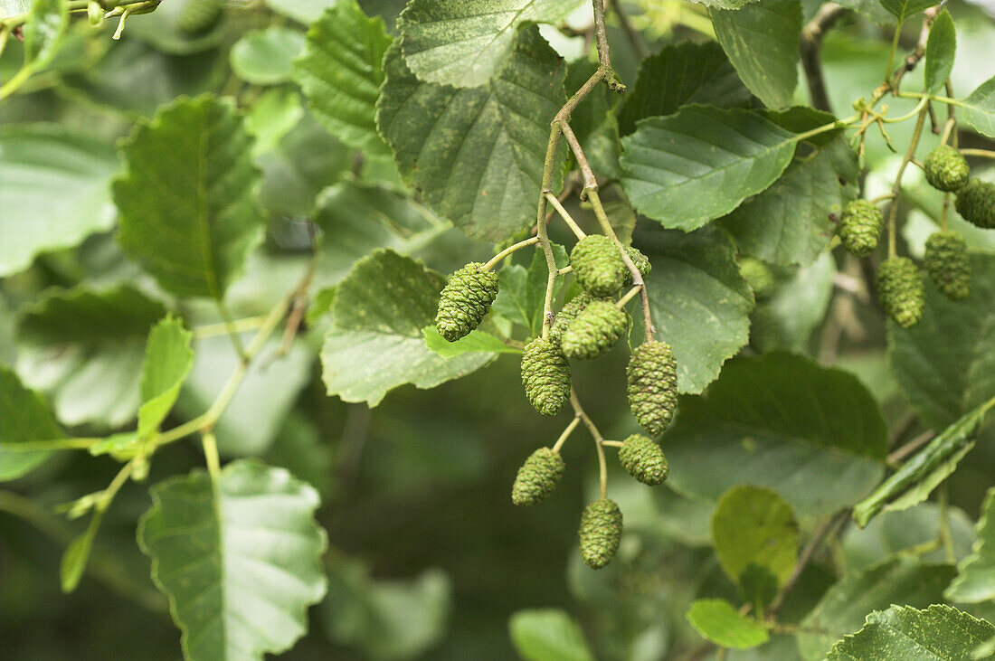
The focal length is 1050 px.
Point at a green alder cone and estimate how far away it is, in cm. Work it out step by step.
Location: (653, 386)
Edge pixels: (652, 342), (654, 436)
Apparent size = sqrt((654 - 652)^2 + (436 - 342)^2) = 94 px
Physical size: about 2.0 cm
Distance from the camera = focal length * physical size / apparent size = 1050 * 2.0 / 94 = 22.3 cm
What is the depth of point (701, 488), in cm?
31.9
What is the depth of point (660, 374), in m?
0.226
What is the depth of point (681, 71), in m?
0.271
